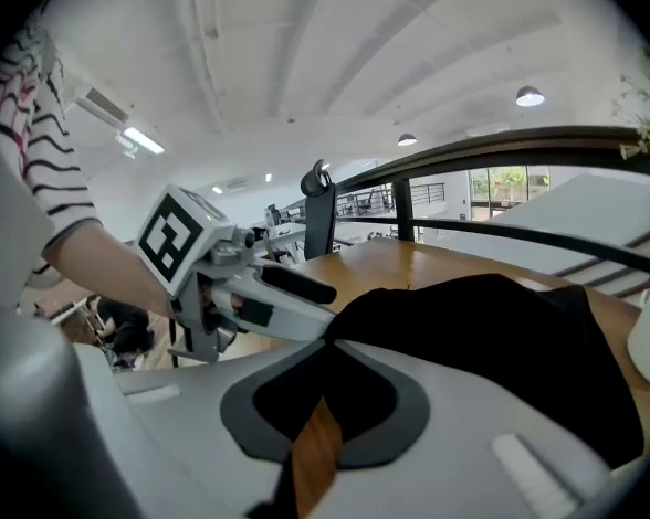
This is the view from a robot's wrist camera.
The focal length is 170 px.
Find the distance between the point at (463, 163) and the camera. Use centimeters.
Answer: approx. 35.1 cm
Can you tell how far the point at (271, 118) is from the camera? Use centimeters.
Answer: approx. 342.6 cm
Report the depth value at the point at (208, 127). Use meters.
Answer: approx. 2.994 m
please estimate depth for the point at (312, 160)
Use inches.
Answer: approx. 175.3 in
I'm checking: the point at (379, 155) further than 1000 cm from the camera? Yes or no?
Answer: no
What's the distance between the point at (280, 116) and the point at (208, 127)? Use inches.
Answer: approx. 71.5 in
